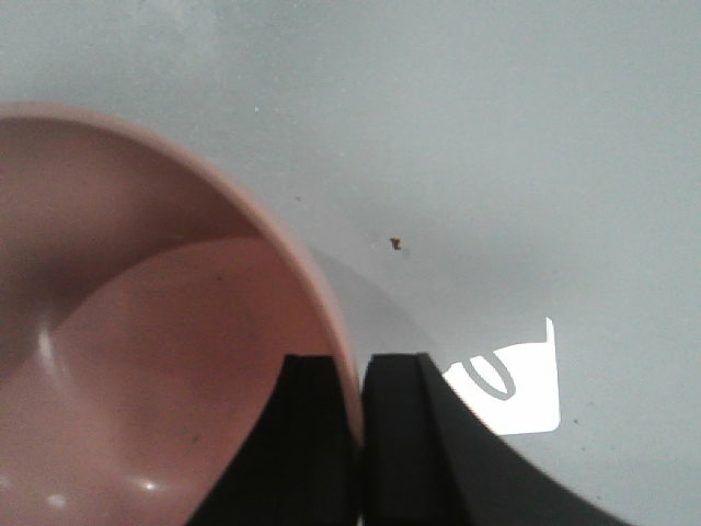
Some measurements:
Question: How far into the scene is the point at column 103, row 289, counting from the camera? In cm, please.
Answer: 15.8cm

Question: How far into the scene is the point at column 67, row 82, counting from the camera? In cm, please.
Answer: 16.8cm

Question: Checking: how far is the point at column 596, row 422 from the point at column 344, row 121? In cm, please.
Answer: 12.5cm

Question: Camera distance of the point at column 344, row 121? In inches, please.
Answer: 6.6in

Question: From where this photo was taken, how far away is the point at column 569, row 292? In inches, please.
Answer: 6.7in

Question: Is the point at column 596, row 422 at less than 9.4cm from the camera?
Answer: no

